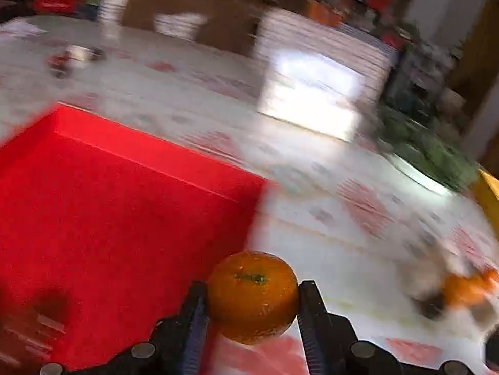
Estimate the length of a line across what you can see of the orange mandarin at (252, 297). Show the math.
Real span ≈ 3.4 cm
Edges: (237, 252), (267, 338)
Apparent span = sqrt((267 - 237)^2 + (338 - 252)^2) = 91 px
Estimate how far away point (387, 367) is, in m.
0.07
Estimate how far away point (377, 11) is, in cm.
252.3
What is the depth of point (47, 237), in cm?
19.3
